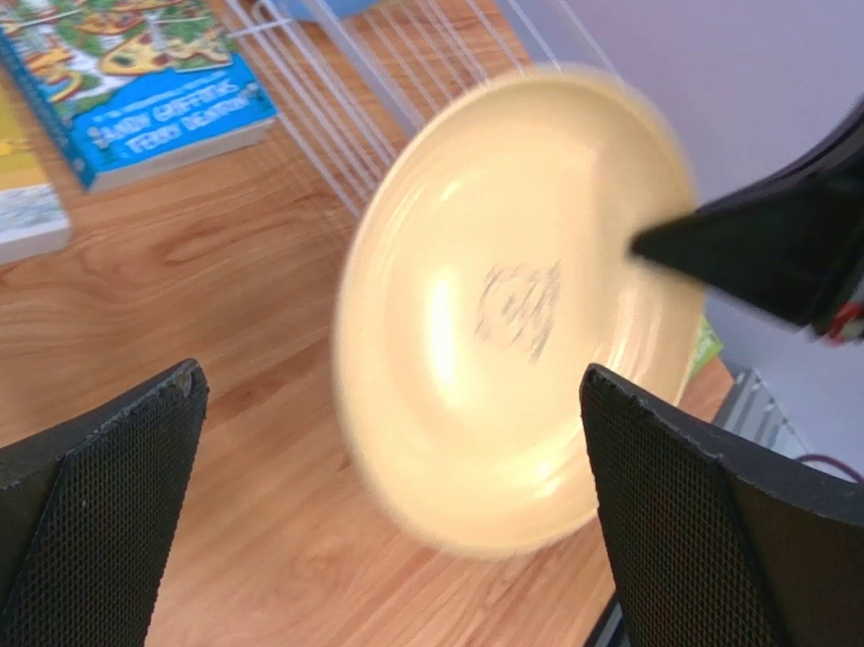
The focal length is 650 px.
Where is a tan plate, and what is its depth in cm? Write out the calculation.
Location: (497, 293)
Edges: (379, 500), (655, 114)
Size in the image = sqrt((655 - 379)^2 + (500 - 114)^2) = 475 px
Physical size: about 19.9 cm
Depth = focal length * physical size / size in the image = 650 * 19.9 / 475 = 27.2 cm
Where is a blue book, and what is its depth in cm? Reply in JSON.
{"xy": [107, 36], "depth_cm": 38.1}
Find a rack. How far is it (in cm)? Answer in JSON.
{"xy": [426, 46], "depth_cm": 63.8}
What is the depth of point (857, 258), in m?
0.257
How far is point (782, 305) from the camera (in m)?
0.284
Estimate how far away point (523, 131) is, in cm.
26.8
